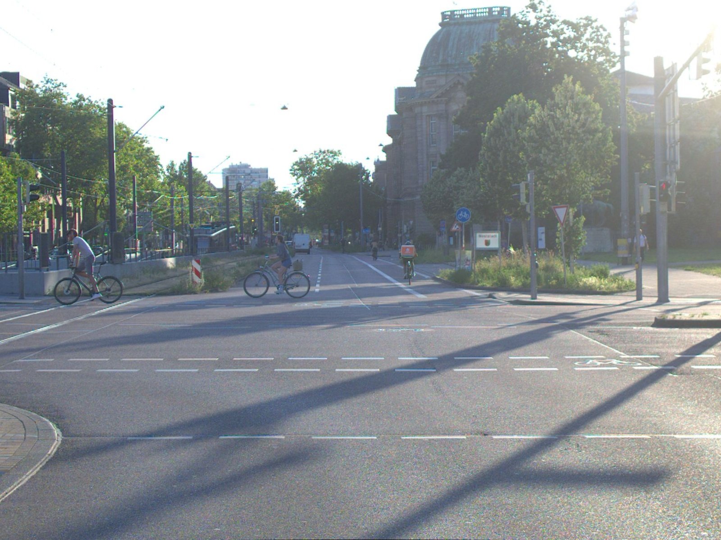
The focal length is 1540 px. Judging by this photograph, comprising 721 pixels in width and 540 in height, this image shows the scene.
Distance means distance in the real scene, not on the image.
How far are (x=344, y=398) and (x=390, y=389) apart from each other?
1.03m

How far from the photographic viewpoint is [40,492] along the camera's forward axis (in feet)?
31.0

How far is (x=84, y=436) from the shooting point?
1228cm

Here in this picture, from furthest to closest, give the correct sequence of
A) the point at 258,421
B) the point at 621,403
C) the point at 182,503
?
the point at 621,403
the point at 258,421
the point at 182,503

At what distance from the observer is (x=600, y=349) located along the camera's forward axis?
21.5 metres

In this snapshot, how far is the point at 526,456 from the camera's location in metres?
11.0

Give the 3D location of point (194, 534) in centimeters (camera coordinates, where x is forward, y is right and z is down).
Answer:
(808, -87, 138)

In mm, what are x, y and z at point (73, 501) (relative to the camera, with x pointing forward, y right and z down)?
(9176, -1706, 1370)

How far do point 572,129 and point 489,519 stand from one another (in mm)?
47878

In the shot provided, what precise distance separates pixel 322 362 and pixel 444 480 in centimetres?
951

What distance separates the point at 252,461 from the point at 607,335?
14.5m

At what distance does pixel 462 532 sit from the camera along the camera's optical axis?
8.15m

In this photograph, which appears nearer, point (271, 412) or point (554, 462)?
point (554, 462)

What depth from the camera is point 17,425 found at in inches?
498

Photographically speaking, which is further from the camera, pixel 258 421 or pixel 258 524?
pixel 258 421

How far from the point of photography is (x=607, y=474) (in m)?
10.3

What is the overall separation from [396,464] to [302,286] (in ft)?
106

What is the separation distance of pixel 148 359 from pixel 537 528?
40.8 ft

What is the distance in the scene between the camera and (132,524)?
845 cm

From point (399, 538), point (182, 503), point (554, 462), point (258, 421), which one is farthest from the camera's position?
point (258, 421)

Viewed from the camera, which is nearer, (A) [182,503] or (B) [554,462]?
(A) [182,503]

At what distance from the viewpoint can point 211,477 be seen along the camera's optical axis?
33.1 feet

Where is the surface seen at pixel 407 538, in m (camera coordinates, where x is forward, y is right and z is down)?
(8.00, 0.24, 1.38)
